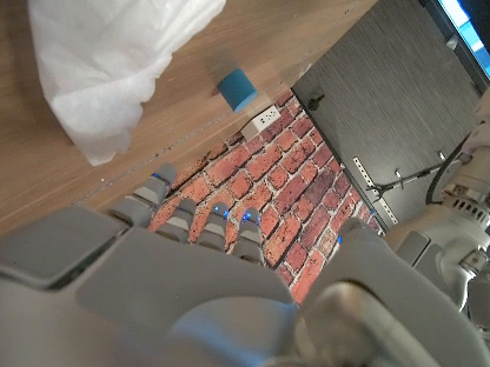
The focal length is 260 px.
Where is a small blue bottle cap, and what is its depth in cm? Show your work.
Pixel: (237, 87)
Endpoints: (225, 98), (249, 81)
Size in the image = sqrt((249 - 225)**2 + (98 - 81)**2) = 29 px
Actual size ~ 3.6 cm
Depth = focal length * actual size / size in the image = 260 * 3.6 / 29 = 32.3 cm
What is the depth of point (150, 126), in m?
0.29
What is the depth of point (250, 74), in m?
0.39
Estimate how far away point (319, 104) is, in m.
1.95
